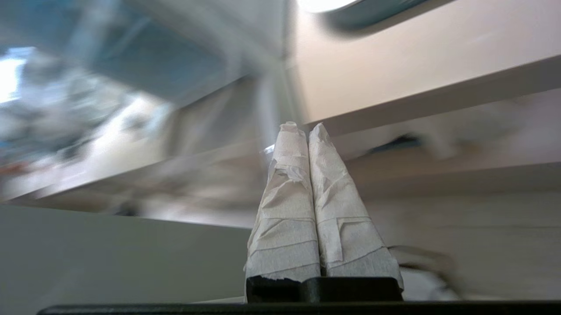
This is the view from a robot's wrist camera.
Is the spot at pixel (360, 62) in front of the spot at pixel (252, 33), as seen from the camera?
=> yes
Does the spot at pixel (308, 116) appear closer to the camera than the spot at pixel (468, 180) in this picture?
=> yes
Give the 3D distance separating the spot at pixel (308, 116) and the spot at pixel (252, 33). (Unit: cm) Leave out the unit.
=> 17.6
